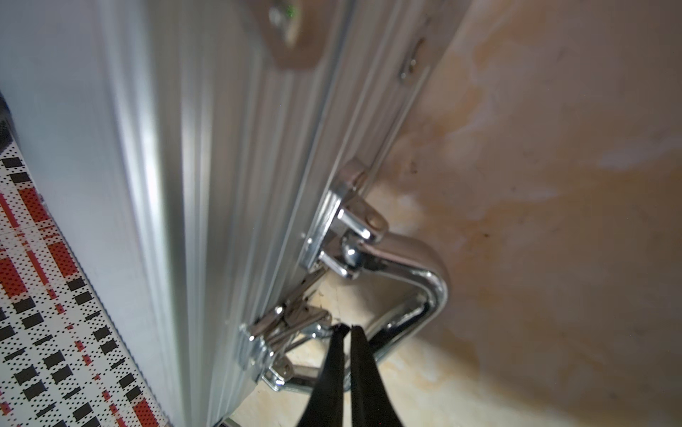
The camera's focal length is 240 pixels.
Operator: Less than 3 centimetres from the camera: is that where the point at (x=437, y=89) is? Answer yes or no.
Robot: no
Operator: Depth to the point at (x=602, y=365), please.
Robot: 6.1 centimetres
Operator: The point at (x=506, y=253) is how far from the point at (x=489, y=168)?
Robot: 2.3 centimetres
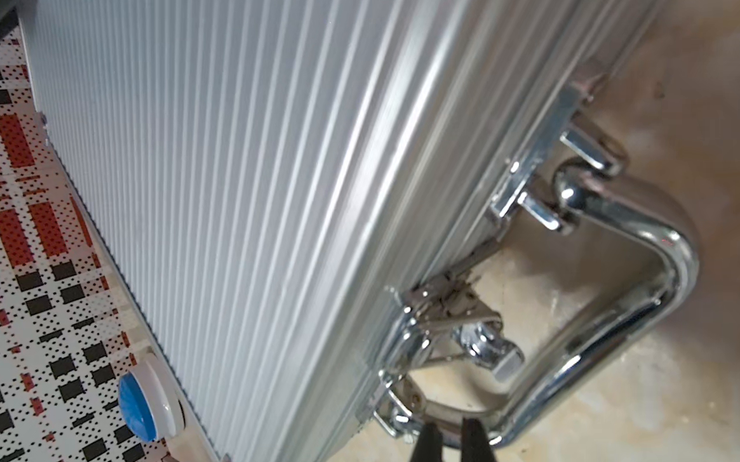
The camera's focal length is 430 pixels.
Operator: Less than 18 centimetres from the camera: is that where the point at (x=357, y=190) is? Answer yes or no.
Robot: yes
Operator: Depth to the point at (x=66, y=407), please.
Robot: 62.8 centimetres
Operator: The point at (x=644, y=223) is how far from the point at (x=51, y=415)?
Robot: 73.7 centimetres
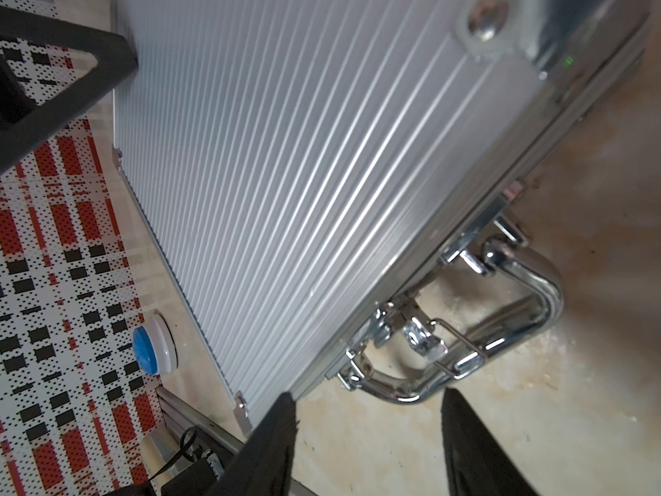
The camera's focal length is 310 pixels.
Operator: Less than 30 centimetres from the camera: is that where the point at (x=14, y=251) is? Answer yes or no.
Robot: no
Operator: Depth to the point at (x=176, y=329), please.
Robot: 46.2 centimetres
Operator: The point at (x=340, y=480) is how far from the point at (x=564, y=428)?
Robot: 16.8 centimetres
